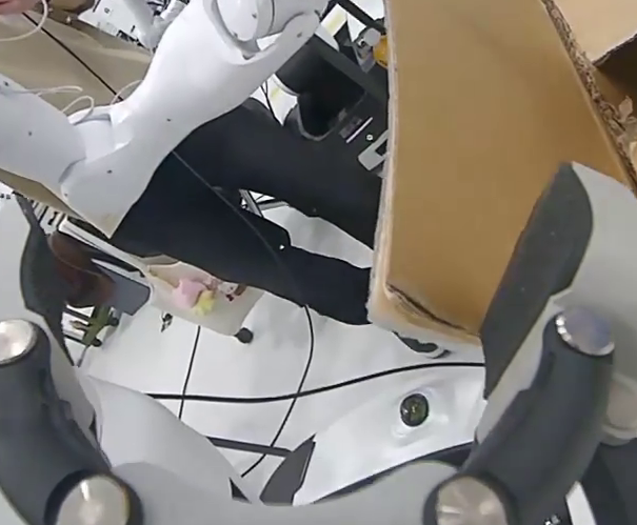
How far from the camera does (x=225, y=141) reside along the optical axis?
0.894 m

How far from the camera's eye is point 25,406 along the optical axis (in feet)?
0.241

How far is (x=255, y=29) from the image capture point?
1.585 ft

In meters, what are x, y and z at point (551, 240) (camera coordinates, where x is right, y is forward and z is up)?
(0.039, 0.089, 0.003)

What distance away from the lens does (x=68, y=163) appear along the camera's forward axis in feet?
1.923

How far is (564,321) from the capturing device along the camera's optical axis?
2.90 inches

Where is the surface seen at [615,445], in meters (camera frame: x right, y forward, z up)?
(0.045, 0.085, -0.028)

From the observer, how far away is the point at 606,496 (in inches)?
3.30

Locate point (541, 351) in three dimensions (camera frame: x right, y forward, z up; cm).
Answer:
(3.0, 7.4, -1.2)

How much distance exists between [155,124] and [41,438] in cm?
55.9

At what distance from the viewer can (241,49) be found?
0.501m

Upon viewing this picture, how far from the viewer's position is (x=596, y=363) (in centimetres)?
7.2

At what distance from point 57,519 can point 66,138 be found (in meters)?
0.598

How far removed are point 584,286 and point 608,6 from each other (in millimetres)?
243

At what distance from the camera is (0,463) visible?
70 mm
